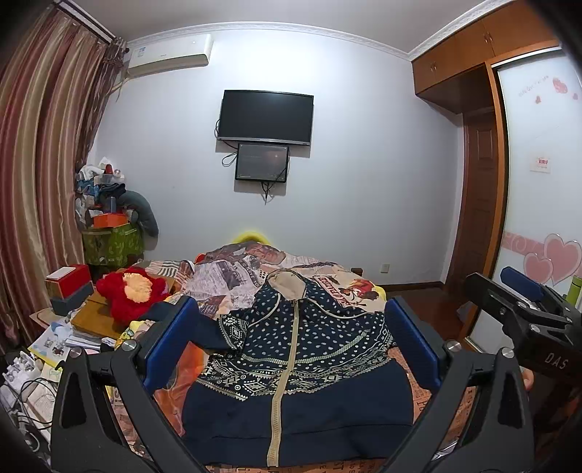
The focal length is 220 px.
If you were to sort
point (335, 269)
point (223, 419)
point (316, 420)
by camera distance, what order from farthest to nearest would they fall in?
point (335, 269) → point (223, 419) → point (316, 420)

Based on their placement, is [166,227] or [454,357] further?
[166,227]

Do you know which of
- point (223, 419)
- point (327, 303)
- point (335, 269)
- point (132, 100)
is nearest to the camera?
point (223, 419)

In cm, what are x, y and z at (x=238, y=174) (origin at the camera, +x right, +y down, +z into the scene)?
(-41.1, -46.4, 165.9)

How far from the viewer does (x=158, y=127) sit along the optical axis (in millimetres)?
1543

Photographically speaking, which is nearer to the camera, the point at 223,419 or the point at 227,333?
the point at 223,419

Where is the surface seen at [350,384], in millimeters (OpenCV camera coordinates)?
(99, 253, 308)

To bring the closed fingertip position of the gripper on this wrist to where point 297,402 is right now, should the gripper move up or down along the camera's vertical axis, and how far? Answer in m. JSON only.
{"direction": "down", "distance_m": 0.228}

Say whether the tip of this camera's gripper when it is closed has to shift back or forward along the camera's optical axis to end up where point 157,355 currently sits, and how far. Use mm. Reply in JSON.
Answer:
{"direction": "back", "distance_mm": 62}

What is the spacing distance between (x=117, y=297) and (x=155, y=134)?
1587 mm

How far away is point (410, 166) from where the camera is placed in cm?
187.1

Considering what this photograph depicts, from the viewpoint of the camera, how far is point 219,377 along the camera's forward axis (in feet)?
1.33

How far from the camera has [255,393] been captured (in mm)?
337

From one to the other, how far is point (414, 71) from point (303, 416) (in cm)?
274.1

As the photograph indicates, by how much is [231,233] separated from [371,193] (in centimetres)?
127.4

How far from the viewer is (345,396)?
276 mm

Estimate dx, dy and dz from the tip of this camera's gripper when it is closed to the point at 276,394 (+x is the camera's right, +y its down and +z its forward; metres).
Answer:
(-0.025, 0.232, 0.174)

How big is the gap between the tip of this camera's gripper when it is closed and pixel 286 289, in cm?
63.2

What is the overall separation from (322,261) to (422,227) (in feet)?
5.02

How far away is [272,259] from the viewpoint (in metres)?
1.07

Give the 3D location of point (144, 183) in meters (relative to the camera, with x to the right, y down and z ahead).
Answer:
(-1.296, -0.452, 1.631)

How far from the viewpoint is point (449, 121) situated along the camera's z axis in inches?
71.38

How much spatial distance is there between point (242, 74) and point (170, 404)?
2.12 meters

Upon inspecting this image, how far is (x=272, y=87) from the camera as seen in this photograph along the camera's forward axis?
159.0 centimetres

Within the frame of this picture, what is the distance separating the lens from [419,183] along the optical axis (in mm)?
1918

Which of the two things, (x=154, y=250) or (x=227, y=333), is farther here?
(x=154, y=250)

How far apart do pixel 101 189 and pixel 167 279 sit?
111.9 cm
